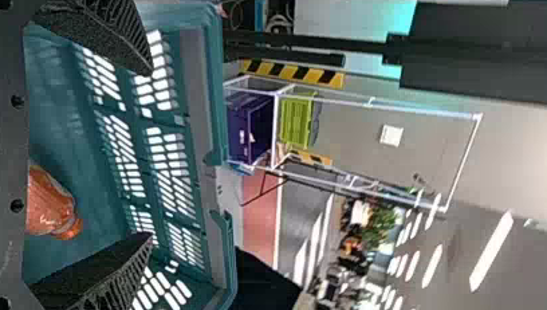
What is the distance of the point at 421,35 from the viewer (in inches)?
40.79

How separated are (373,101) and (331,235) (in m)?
3.655

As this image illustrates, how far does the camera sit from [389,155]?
6.607ft

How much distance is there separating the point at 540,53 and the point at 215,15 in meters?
1.084

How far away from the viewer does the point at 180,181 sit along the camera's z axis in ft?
1.324

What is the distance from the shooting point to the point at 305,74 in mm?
2053

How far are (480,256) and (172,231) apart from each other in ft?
12.182

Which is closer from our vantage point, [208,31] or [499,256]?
[208,31]

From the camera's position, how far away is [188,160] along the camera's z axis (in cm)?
37.2

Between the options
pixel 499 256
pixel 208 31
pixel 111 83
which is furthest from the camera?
pixel 499 256

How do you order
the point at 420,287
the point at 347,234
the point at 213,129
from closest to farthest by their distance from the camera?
1. the point at 213,129
2. the point at 420,287
3. the point at 347,234

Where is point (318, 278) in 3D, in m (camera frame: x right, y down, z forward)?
(0.842, 2.315, 5.452)

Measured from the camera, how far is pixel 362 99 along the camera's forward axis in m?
1.932

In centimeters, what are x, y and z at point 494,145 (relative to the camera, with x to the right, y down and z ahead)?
(129.6, -5.5, 170.0)

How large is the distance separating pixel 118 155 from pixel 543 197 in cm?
222.0

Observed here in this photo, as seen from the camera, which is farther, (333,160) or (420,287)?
(420,287)

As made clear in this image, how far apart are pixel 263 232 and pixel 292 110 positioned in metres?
1.828

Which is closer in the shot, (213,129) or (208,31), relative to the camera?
(208,31)

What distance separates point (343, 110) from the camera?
6.698ft

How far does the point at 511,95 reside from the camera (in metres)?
1.050

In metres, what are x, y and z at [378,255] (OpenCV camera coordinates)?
(1.718, 1.643, 4.748)

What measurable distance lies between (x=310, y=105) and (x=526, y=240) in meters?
2.700

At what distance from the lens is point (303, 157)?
2322 millimetres
